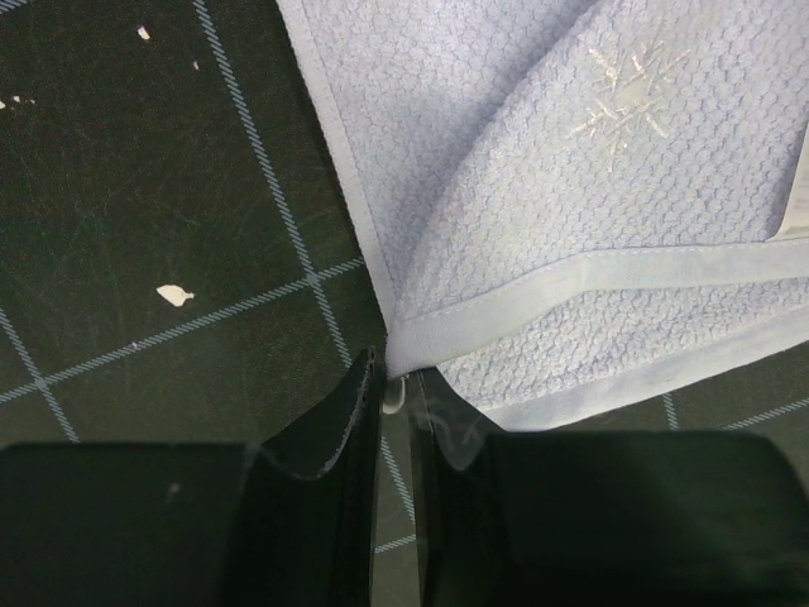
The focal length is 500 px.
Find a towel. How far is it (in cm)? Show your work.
Pixel: (565, 173)
Opposite edges: (352, 214), (784, 214)
Apparent size = 784 - 352 = 432 px
Real size ≈ 14.2 cm
Depth = focal length * real size / apparent size = 500 * 14.2 / 432 = 16.4 cm
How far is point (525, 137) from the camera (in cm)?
14.5
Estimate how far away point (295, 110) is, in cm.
15.5
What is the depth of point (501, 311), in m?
0.161
